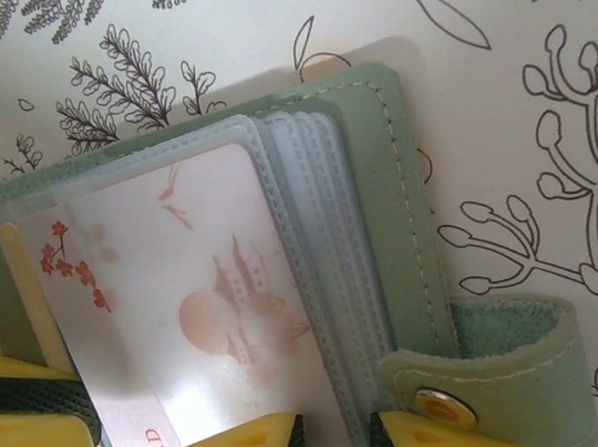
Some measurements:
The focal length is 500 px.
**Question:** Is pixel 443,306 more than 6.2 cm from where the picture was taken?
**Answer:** Yes.

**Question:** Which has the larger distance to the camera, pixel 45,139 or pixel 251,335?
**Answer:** pixel 45,139

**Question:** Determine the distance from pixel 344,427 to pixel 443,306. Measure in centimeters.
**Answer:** 2.9

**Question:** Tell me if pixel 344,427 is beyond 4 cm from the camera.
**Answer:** Yes.

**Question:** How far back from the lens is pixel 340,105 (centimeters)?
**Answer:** 7.8

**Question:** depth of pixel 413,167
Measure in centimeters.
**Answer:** 7.9

